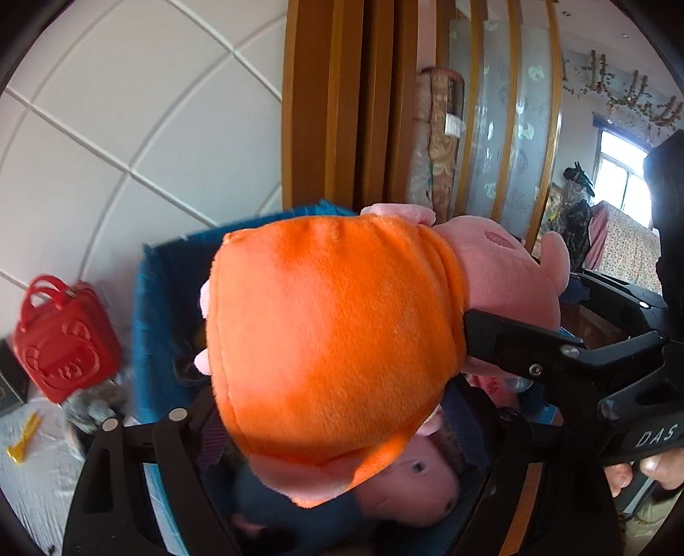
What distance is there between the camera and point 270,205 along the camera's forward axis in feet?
2.552

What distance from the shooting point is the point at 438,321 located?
7.6 cm

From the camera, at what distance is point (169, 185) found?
534 mm

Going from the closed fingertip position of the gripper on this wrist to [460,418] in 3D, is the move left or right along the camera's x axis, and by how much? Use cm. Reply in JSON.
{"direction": "right", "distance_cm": 4.3}

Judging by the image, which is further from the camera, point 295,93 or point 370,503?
point 295,93

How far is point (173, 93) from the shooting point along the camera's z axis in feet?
1.345

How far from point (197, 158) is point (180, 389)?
0.599m

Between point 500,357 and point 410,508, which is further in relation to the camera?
point 410,508

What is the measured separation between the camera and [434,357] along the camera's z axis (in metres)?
0.075

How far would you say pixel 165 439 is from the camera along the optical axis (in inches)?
2.22

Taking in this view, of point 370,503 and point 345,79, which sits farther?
point 345,79

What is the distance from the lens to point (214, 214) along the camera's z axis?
66.5 centimetres

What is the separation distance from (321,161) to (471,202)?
2.979 feet

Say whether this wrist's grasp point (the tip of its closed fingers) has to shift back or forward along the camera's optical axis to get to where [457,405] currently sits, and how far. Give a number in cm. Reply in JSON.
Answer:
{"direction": "back", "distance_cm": 4.8}

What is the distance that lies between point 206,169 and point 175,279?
341 millimetres

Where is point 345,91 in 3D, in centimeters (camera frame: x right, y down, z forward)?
(1.2, -54.3, 57.3)

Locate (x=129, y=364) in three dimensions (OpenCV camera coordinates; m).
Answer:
(-0.543, 0.193, 0.489)

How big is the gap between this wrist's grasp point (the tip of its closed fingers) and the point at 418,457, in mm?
118

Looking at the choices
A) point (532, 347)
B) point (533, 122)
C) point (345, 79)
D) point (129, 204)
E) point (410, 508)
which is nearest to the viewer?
point (532, 347)

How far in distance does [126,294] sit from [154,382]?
604 mm

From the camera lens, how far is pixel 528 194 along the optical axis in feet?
3.056

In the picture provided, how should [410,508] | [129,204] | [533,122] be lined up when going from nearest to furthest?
[410,508], [129,204], [533,122]

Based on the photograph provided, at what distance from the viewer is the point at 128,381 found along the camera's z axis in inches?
17.64

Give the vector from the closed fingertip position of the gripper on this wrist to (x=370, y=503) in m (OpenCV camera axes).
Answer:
(0.022, 0.125, 0.015)

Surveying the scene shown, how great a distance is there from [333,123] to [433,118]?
558 mm

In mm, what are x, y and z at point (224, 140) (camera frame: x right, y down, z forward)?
(-316, -403, 576)

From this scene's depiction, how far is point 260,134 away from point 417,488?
821 millimetres
